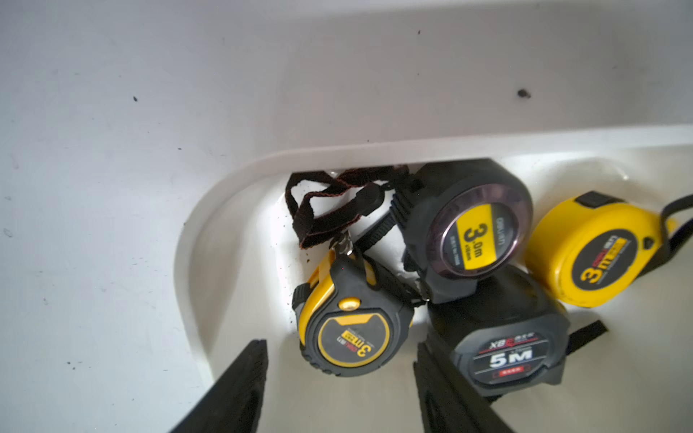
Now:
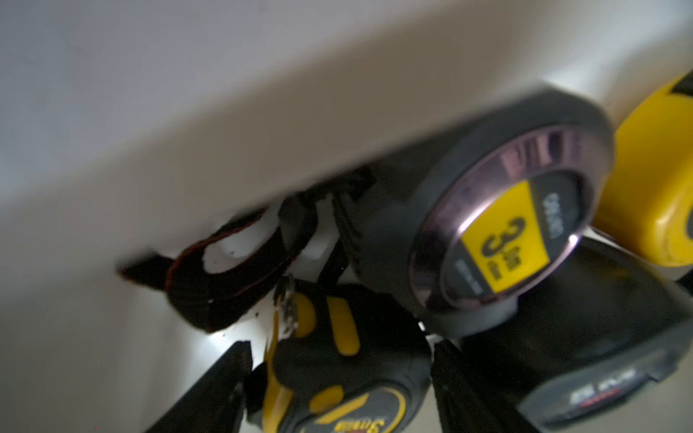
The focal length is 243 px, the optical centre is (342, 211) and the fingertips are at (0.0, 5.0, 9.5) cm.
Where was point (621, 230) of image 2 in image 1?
[539, 270]
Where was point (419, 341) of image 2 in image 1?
[408, 300]
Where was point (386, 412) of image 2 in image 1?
[375, 342]
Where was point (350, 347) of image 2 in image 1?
[371, 280]
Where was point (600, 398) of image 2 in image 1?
[511, 372]
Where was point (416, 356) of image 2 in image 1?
[405, 307]
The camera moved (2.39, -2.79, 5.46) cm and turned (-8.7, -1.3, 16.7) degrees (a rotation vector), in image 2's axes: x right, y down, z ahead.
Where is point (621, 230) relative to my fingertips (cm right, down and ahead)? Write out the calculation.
Same point in image 1: (539, 270)
Lens distortion: small
Without the rotation = (539, 270) rotated by (8.7, 1.3, -16.7) degrees = (550, 173)
Shift in x = 550 − 621 = -71 px
Pixels from centre = 550 − 342 = 208 px
Depth = (focal length × move right − pixels from centre × move ahead) / shift = (243 × 2.39 − 208 × 5.46) / (-71) = (580.77 − 1135.68) / (-71) = -554.91 / (-71) = 7.8 cm
Right of the camera = (x − centre x) × depth / focal length = (621 − 342) × 7.8 / 243 = 9.0 cm
Down from the camera = (y − centre y) × depth / focal length = (230 − 211) × 7.8 / 243 = 0.6 cm
From the fingertips = (right, down, depth) − fingertips = (9.0, 0.6, 7.8) − (0.0, 5.0, 9.5) = (9.0, -4.4, -1.7) cm
Between the fingers? no
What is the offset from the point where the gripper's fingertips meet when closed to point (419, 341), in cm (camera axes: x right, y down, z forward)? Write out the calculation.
Same point in image 1: (408, 300)
Lens distortion: small
Without the rotation = (408, 300) rotated by (8.7, 1.3, -16.7) degrees = (428, 239)
Shift in y = 239 − 341 = -102 px
Pixels from centre = 239 − 211 = 28 px
Depth = (focal length × move down − pixels from centre × move ahead) / shift = (243 × (-2.79) − 28 × 5.46) / (-102) = (-677.97 − 152.88) / (-102) = -830.85 / (-102) = 8.1 cm
Right of the camera ≈ 2.6 cm
Down from the camera ≈ 4.1 cm
From the fingertips = (right, down, depth) − fingertips = (2.6, 4.1, 8.1) − (0.0, 5.0, 9.5) = (2.6, -0.9, -1.4) cm
Between the fingers? maybe
